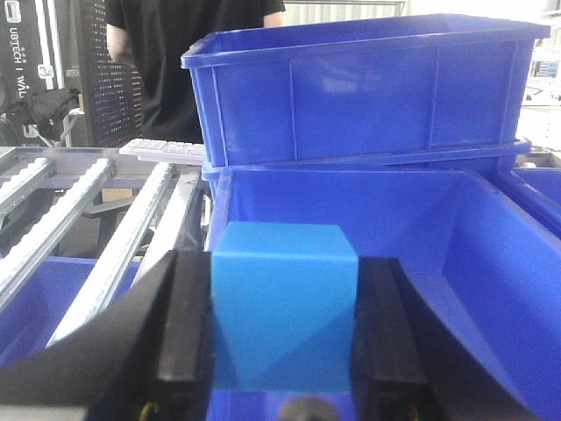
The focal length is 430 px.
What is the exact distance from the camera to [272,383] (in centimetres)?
11.1

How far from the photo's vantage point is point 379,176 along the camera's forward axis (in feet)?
1.97

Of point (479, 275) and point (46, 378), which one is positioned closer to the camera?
point (46, 378)

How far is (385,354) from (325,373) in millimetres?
34

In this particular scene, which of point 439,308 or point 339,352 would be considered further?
point 439,308

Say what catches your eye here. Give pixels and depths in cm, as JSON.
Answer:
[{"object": "blue bin", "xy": [421, 218], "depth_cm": 62.2}, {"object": "bright blue block", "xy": [282, 303], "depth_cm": 10.4}]

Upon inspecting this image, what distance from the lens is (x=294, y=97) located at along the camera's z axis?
1.918ft

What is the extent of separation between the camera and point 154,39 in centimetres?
122.7

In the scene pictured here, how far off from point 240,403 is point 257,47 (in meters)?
0.64

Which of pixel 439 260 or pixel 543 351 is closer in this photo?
pixel 543 351

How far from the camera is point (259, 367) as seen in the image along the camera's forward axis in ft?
0.36

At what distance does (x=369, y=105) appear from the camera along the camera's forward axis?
1.936 feet

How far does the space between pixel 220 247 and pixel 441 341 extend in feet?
0.18

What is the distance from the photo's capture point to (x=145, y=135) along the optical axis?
1.32 metres

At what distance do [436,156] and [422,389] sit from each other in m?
0.58

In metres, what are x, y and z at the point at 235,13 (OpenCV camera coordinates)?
(-0.093, -0.491, 1.201)

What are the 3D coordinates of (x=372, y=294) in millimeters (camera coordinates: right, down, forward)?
(24, 23, 99)

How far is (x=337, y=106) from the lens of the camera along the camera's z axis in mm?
591
